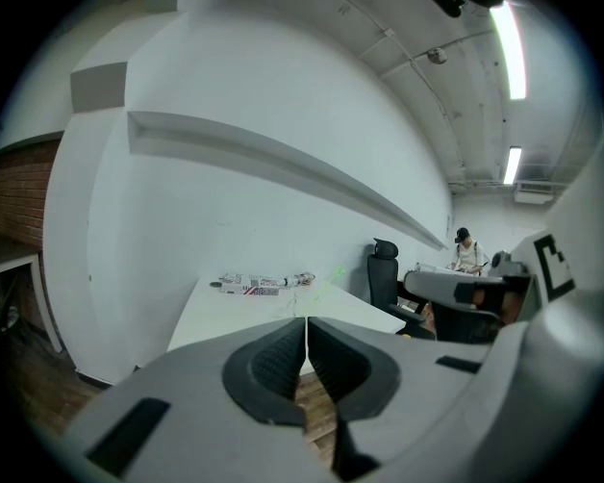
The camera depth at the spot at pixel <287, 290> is 29.4 in.
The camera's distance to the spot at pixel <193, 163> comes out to 23.1 in.
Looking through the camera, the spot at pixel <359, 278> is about 49.8 in away.
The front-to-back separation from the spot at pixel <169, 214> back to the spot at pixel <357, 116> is 13.3 in.
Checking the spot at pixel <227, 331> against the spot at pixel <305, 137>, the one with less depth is the spot at pixel <227, 331>.
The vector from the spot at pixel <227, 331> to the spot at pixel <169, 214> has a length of 24.4 in.
